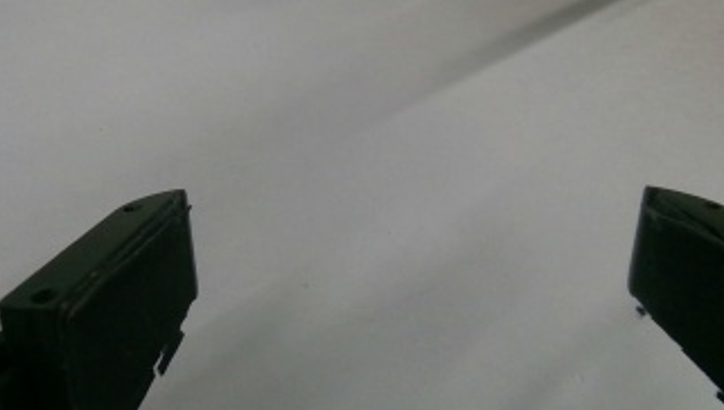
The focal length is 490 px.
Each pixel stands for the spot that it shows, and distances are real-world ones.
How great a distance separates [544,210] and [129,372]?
120 millimetres

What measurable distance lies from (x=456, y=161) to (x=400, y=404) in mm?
75

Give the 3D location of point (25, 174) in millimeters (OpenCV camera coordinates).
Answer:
(-98, -9, 142)

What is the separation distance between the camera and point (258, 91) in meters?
0.165

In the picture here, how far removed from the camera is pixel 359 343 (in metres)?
0.124

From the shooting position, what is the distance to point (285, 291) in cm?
12.9

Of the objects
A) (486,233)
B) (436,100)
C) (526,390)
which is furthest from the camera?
(436,100)

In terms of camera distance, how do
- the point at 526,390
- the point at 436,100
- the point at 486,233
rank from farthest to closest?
1. the point at 436,100
2. the point at 486,233
3. the point at 526,390

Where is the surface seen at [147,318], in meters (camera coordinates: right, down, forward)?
(-0.032, 0.017, 0.073)

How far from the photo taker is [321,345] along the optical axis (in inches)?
4.84

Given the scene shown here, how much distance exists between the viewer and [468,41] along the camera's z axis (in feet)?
0.611

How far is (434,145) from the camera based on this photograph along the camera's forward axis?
0.158 meters

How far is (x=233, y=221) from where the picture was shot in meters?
0.139

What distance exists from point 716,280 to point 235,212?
4.41 inches

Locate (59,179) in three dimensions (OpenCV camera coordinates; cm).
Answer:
(-8.8, -0.8, 14.2)

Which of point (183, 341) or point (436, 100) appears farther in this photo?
point (436, 100)

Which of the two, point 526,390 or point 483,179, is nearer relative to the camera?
point 526,390

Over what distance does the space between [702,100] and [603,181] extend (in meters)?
0.062

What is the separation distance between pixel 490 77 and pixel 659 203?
10.7 cm

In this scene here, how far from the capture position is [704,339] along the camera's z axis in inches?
2.91

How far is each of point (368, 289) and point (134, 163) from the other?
80 mm

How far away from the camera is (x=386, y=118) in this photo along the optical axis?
0.534 ft
